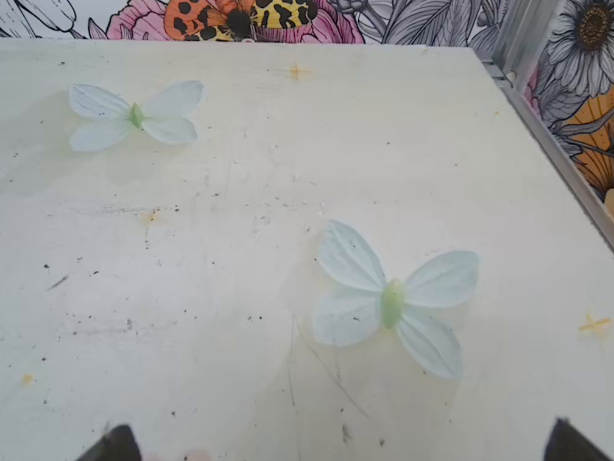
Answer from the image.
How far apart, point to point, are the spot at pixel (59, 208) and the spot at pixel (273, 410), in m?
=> 0.179
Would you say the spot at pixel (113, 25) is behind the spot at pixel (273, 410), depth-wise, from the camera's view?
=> yes
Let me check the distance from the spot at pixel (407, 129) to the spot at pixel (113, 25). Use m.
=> 0.302
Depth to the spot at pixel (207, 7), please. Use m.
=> 0.401
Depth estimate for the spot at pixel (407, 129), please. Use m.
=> 0.334
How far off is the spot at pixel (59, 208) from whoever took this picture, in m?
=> 0.269
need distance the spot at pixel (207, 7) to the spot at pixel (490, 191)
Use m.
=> 0.313
